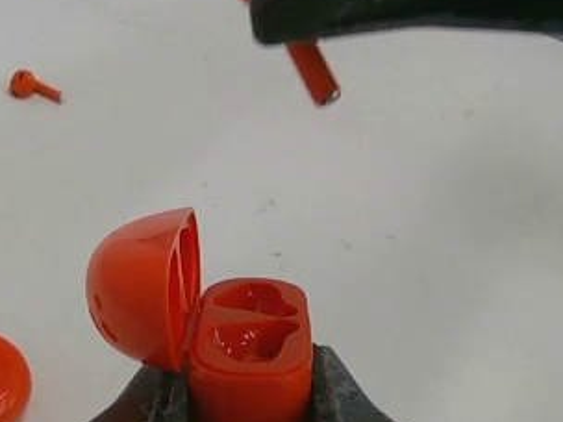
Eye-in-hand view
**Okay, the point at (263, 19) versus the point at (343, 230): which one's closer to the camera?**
the point at (263, 19)

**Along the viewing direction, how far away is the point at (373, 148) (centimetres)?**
about 48.7 centimetres

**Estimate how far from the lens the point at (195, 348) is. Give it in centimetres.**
about 11.5 centimetres

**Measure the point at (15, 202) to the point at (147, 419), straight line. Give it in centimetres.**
about 29.9 centimetres

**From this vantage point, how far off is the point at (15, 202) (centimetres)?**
about 37.1 centimetres

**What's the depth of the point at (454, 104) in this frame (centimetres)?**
about 55.8 centimetres

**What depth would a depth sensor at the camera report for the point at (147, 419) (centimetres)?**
about 9.9 centimetres

